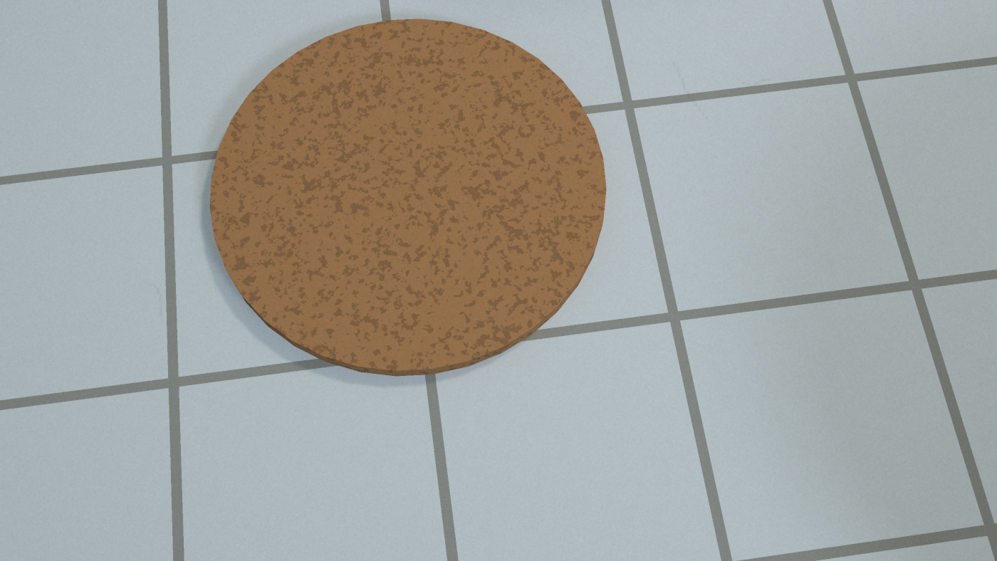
3D distance between the surface at (x=281, y=86) and the coaster at (x=408, y=196): 5 cm
the surface at (x=372, y=355) depth from viewpoint: 26 cm
depth of the surface at (x=427, y=132): 28 cm
the coaster at (x=408, y=196) camera depth: 27 cm
the surface at (x=415, y=333) distance to camera: 26 cm
the surface at (x=794, y=47) depth value: 29 cm
viewer distance to the surface at (x=281, y=86): 28 cm
